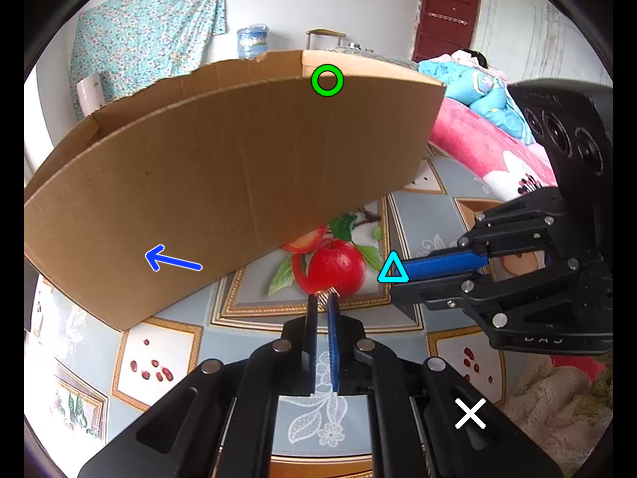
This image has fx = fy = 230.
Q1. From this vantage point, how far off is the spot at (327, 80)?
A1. 8.3 centimeters

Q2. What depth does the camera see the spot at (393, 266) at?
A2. 16.1 centimeters

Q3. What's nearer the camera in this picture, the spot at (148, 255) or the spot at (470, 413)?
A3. the spot at (470, 413)

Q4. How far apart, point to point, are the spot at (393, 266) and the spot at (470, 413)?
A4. 12.4 centimeters

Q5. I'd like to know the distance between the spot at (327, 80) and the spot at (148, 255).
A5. 12.3 centimeters

